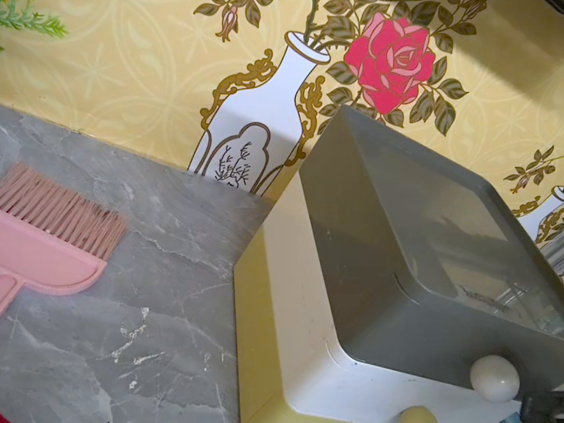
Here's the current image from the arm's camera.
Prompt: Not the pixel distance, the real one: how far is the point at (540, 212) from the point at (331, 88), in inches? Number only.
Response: 20.0

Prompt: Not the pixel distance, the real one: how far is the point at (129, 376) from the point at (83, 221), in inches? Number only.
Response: 6.1

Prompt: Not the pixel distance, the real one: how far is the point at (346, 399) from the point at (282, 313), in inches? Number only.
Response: 3.3

